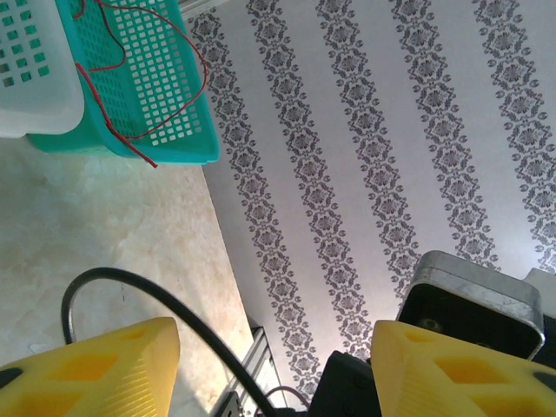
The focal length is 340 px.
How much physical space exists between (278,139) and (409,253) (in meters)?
0.36

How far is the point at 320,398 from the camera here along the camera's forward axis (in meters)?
0.16

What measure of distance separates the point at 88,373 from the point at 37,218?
1.006ft

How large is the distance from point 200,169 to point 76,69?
42.8 centimetres

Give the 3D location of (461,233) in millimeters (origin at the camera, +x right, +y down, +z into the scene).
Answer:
(373, 43, 667)

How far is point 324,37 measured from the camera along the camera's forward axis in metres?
0.69

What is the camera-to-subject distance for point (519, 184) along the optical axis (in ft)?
2.08

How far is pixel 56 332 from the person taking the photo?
0.30m

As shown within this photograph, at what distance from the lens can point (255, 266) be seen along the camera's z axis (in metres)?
0.77

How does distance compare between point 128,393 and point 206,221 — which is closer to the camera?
point 128,393

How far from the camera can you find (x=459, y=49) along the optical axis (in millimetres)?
631

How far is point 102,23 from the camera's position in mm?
488

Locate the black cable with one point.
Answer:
(162,294)

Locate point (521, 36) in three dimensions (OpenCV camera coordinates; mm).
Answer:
(446, -312, 605)

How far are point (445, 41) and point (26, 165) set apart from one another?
2.289 feet

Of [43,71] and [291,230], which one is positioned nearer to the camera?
[43,71]

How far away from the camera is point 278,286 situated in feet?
2.52

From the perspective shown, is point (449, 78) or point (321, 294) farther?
point (321, 294)
